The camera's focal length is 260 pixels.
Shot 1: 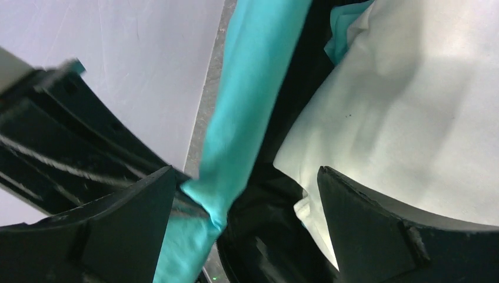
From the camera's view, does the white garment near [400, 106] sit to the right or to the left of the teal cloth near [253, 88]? Right
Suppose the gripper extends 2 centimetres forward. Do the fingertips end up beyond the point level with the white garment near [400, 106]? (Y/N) N
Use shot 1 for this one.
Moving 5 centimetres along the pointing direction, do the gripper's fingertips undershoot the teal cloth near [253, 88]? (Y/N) N
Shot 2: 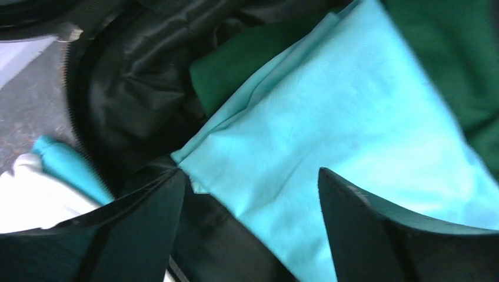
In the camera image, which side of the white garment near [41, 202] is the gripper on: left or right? Right
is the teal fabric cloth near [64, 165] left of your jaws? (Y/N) Y
